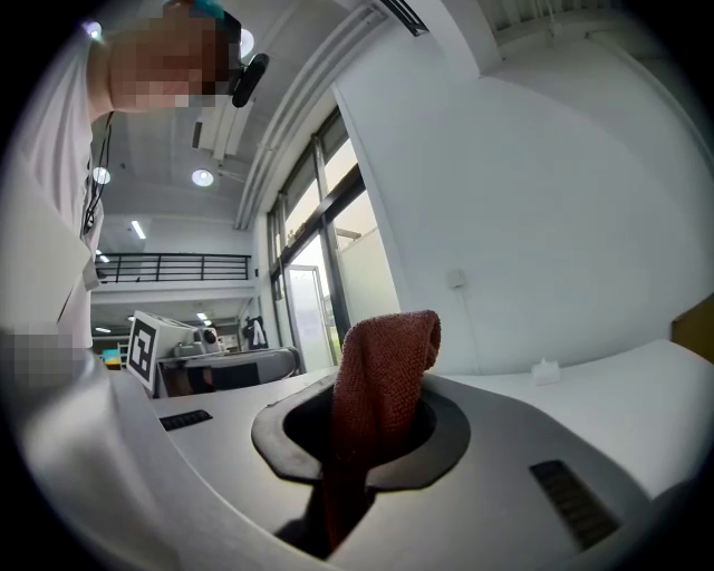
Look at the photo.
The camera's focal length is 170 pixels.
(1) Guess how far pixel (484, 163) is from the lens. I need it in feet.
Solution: about 2.1ft
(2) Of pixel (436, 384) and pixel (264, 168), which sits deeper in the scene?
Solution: pixel (264, 168)
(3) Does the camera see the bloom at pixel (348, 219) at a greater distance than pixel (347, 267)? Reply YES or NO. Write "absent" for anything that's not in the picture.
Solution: absent
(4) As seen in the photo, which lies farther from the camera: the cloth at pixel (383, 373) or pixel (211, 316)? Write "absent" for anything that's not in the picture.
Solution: pixel (211, 316)
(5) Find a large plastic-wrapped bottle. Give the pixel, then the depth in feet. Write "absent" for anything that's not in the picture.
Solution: absent
